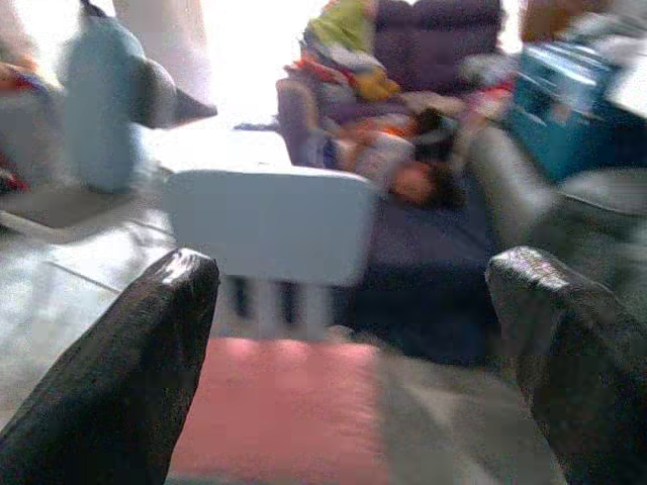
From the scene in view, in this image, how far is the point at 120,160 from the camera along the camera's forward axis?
1.021 m

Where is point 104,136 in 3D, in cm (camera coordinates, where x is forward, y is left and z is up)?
(100.0, 54.6, 25.0)

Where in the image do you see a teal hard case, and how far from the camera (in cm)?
[556,102], 90.5 cm

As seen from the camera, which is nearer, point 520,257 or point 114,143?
point 520,257

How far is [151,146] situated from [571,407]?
1148 millimetres

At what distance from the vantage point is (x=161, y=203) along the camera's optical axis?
64.6 cm

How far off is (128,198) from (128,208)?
48mm

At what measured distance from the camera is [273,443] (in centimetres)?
52.6

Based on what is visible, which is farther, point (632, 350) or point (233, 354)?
point (233, 354)

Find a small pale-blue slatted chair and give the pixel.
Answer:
[268,227]

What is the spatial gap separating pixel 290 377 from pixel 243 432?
0.102 m

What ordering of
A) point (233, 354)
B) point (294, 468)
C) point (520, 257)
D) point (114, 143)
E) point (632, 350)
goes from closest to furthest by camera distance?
point (632, 350), point (520, 257), point (294, 468), point (233, 354), point (114, 143)

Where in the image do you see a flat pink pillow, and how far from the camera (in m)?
[278,408], 0.560 m

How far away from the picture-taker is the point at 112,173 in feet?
3.384

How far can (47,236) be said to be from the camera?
0.902 meters

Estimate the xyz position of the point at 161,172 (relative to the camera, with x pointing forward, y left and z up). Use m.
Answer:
(1.014, 0.410, 0.164)

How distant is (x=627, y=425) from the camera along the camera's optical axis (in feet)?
0.198

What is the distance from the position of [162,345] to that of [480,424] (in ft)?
3.182

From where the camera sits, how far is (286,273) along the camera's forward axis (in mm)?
644

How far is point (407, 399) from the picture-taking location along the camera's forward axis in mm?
931
